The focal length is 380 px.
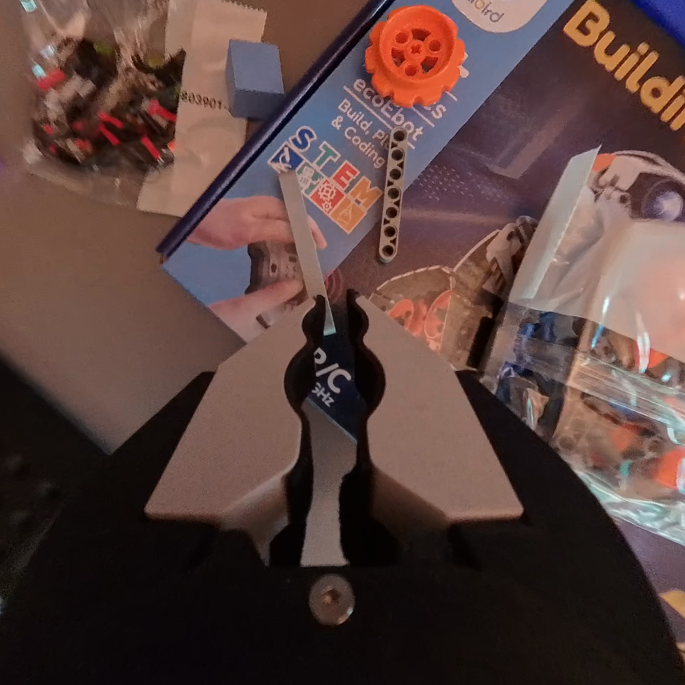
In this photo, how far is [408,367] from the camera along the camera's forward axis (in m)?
0.097

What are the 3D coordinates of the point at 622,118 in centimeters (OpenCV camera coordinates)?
(11.9, -9.6, 16.3)

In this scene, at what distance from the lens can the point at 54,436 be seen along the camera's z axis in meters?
0.213

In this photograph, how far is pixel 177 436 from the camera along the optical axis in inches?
3.02

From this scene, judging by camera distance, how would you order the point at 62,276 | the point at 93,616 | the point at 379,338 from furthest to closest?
the point at 62,276
the point at 379,338
the point at 93,616

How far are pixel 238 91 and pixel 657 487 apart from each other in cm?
25.4

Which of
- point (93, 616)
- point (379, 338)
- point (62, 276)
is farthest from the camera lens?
point (62, 276)

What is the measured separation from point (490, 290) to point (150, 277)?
7.39 inches

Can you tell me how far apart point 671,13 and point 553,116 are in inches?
2.82

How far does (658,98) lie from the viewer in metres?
0.163

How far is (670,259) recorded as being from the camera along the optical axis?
0.135 meters

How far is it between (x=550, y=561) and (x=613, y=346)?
0.102m

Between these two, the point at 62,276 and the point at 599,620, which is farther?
the point at 62,276

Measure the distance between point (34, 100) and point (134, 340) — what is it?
15.3cm

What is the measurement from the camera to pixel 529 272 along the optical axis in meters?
0.142

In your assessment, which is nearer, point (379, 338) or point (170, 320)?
point (379, 338)

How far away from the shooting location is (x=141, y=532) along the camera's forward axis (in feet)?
0.199

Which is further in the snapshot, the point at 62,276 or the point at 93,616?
the point at 62,276

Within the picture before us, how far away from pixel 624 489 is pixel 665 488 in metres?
0.016

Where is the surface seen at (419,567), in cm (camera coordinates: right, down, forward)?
(1.1, 3.1, 5.4)

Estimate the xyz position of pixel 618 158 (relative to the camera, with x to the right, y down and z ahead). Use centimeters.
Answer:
(11.7, -7.9, 16.4)

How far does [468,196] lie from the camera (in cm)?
16.4

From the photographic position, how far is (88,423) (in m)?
0.227
